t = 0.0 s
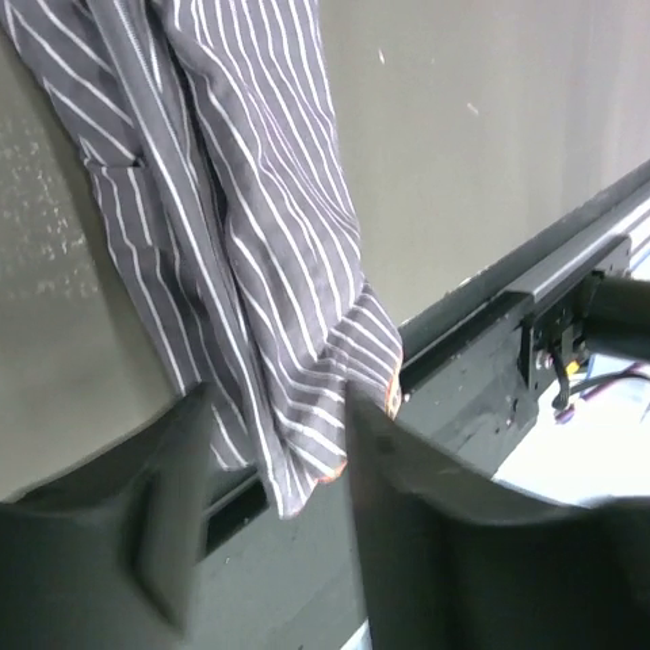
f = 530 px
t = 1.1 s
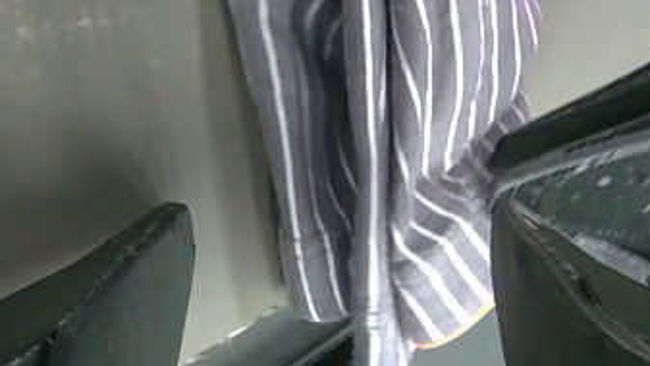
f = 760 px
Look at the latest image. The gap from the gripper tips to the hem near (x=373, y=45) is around 3.5 centimetres.
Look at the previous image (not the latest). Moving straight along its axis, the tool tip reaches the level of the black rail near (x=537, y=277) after 19.4 centimetres.
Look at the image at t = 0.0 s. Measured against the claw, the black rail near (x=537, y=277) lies right.
